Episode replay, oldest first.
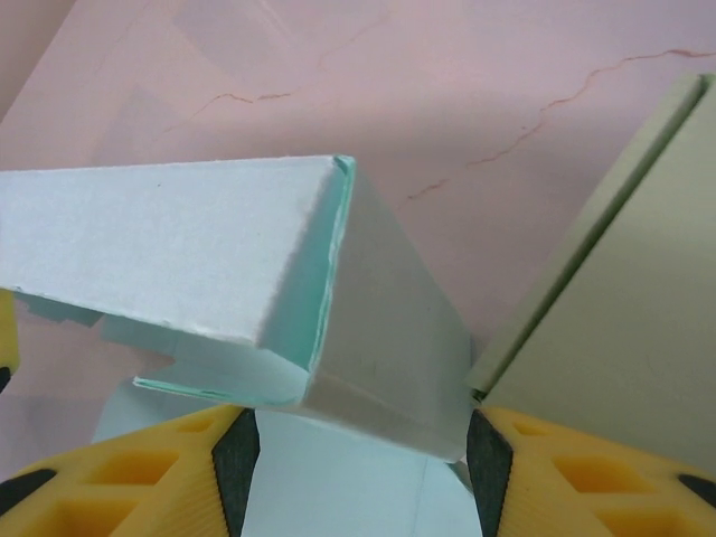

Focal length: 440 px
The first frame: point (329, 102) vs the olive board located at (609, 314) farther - point (329, 102)
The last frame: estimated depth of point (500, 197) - 6.7 inches
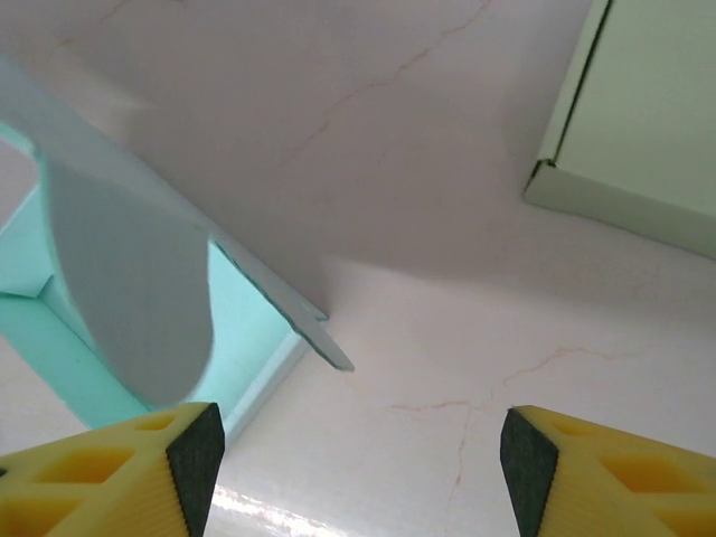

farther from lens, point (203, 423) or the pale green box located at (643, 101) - the pale green box located at (643, 101)
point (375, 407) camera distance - 8.4 inches
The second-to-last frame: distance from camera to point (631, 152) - 4.4 inches
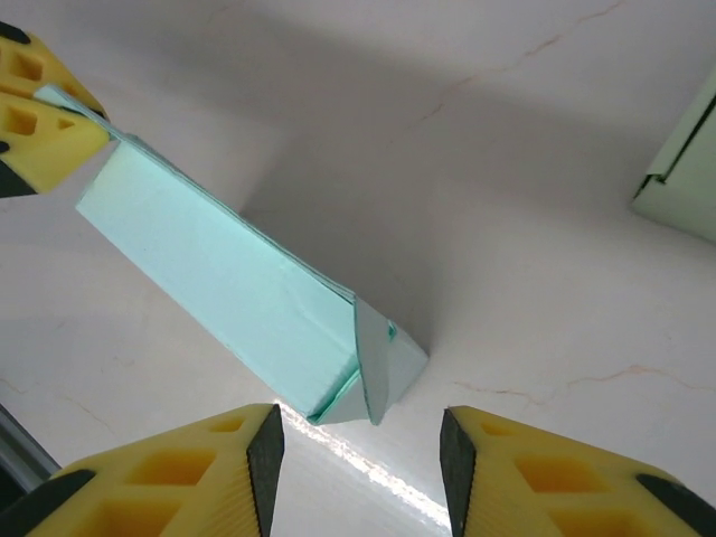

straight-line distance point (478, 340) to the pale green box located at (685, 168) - 4.5 inches
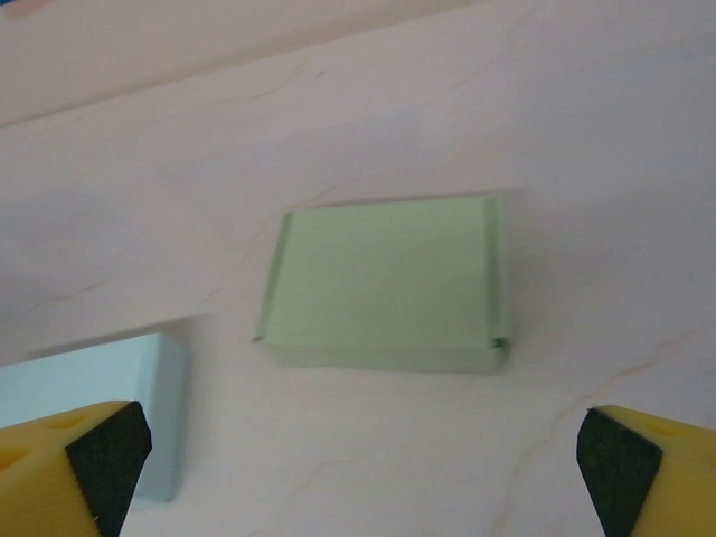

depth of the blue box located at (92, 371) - 11.8 inches
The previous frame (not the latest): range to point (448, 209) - 9.4 inches
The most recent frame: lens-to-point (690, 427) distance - 3.1 inches
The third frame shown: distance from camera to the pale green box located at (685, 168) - 6.3 inches
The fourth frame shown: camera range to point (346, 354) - 10.6 inches
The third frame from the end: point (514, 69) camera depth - 8.7 inches
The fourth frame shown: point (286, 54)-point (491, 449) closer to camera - point (491, 449)
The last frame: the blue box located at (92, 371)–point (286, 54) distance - 15.3 inches
